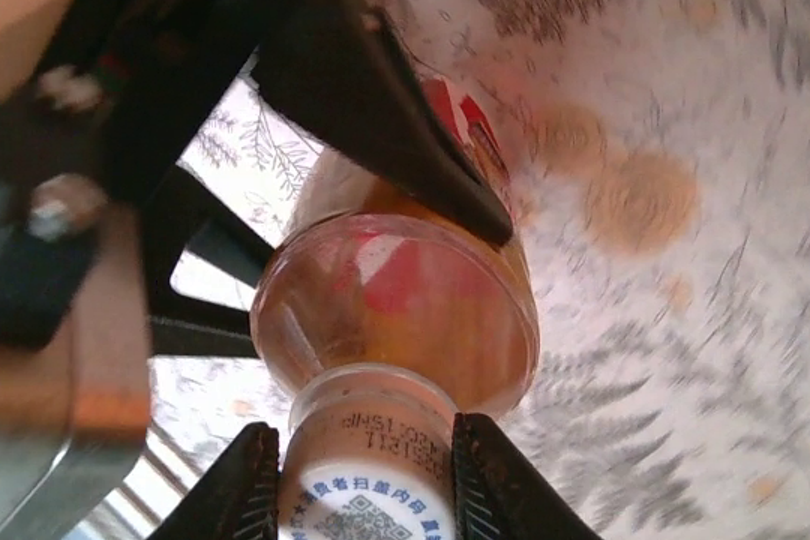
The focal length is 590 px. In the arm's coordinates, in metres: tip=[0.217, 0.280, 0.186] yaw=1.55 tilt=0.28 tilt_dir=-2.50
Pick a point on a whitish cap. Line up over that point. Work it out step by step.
Whitish cap: pixel (363, 527)
Going straight down, the gripper lands at: (383, 379)
Gap right in the picture: about 0.002 m
Gap up in the picture: about -0.004 m
Picture right, in the arm's axes = (cos(yaw), sin(yaw)) = (cos(1.55), sin(1.55)) = (0.021, 1.000)
Picture up, in the arm's axes = (-sin(yaw), cos(yaw)) = (-1.000, 0.021)
Move = gap right * picture right + gap up * picture up = 0.002 * (0.021, 1.000) + (-0.004) * (-1.000, 0.021) = (0.004, 0.002) m
New position = tip + move = (0.217, 0.280) + (0.004, 0.002) = (0.221, 0.282) m
Length of the move = sqrt(0.004^2 + 0.002^2) = 0.004 m
Already lined up (within 0.02 m)? 0.004 < 0.02, so yes
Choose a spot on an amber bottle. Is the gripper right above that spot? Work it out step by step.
Amber bottle: pixel (396, 315)
Going straight down, the gripper lands at: (383, 379)
Gap right in the picture: about 0.002 m
Gap up in the picture: about 0.012 m
Picture right, in the arm's axes = (cos(yaw), sin(yaw)) = (cos(1.55), sin(1.55)) = (0.021, 1.000)
Picture up, in the arm's axes = (-sin(yaw), cos(yaw)) = (-1.000, 0.021)
Move = gap right * picture right + gap up * picture up = 0.002 * (0.021, 1.000) + 0.012 * (-1.000, 0.021) = (-0.012, 0.002) m
New position = tip + move = (0.217, 0.280) + (-0.012, 0.002) = (0.205, 0.282) m
Length of the move = sqrt((-0.012)^2 + 0.002^2) = 0.012 m
Lined up (within 0.02 m)? 0.012 < 0.02, so yes
